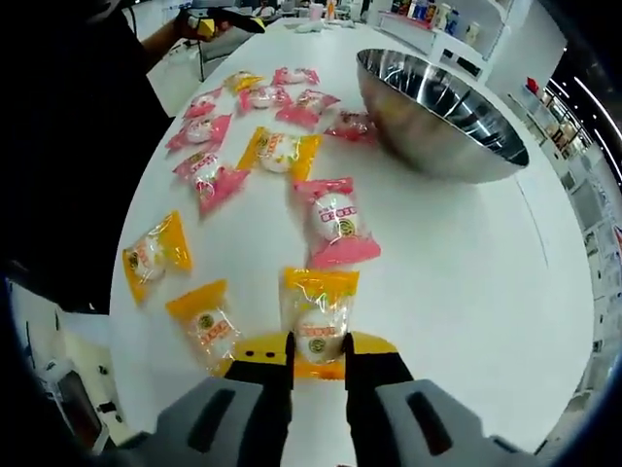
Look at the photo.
What's the range from the camera to pixel (402, 161) in inches?
By my estimate, pixel (402, 161) is 7.8 inches from the camera.
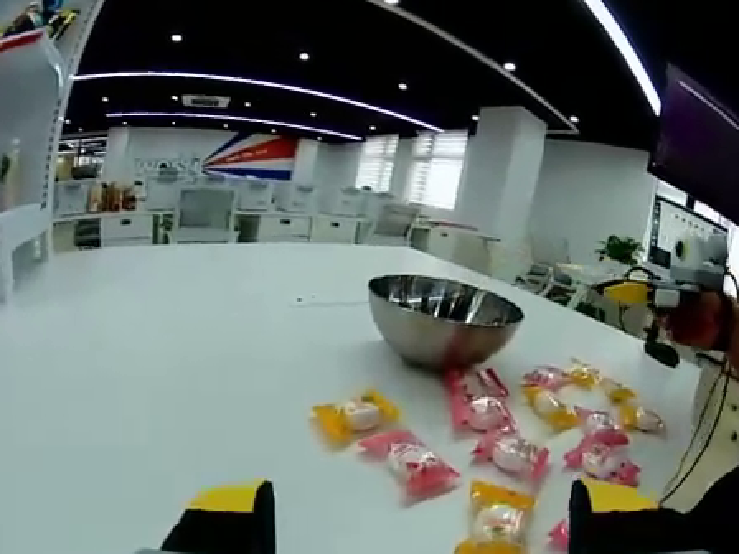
What's the range from the camera to pixel (517, 449) in inches?
By my estimate, pixel (517, 449) is 9.6 inches from the camera.
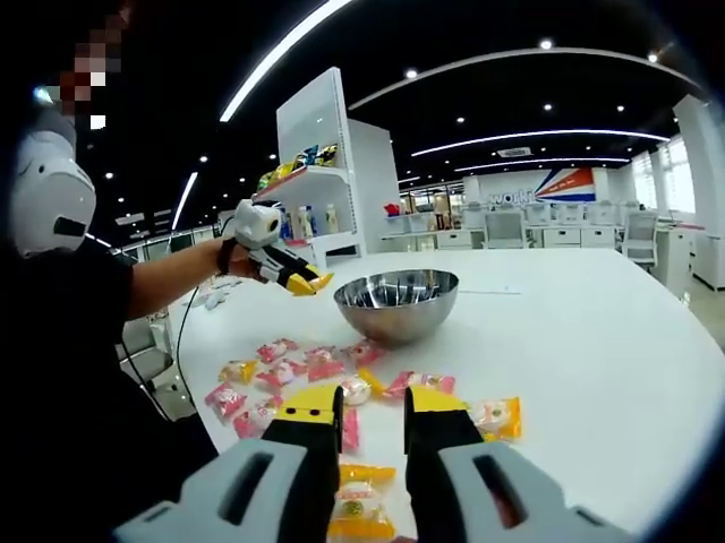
What's the range from the camera to pixel (252, 294) in inches?
By my estimate, pixel (252, 294) is 35.0 inches from the camera.
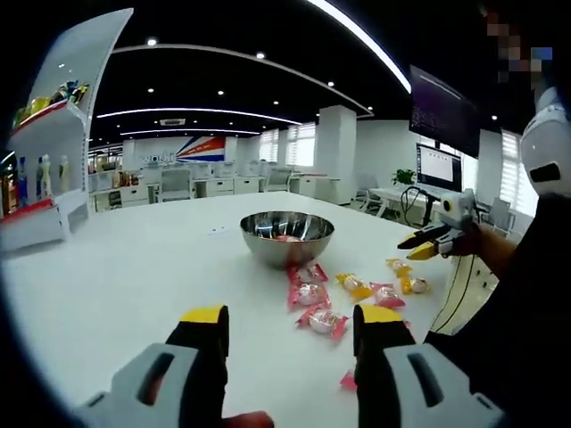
What's the range from the camera to pixel (226, 323) in inches?
By my estimate, pixel (226, 323) is 3.5 inches from the camera.
